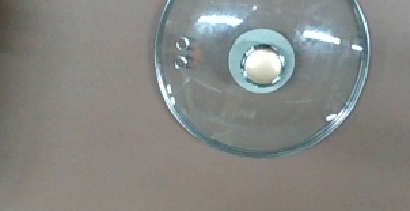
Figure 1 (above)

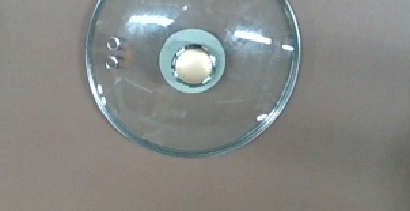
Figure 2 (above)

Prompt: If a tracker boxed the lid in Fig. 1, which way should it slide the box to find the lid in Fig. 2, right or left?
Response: Left

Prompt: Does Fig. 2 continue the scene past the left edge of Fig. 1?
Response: No

